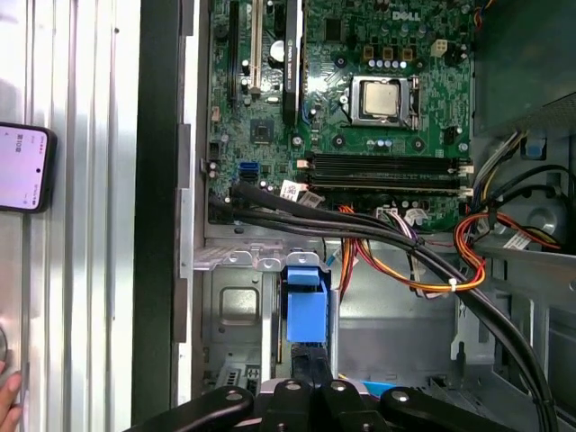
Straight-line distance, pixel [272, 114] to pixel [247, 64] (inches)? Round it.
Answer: 2 in
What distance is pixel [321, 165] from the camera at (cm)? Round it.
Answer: 32 cm
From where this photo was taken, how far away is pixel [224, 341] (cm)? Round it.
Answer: 34 cm
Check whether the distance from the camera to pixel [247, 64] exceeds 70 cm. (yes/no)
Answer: no
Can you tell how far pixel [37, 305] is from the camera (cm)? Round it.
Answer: 34 cm
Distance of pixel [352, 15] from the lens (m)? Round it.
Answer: 0.33 m
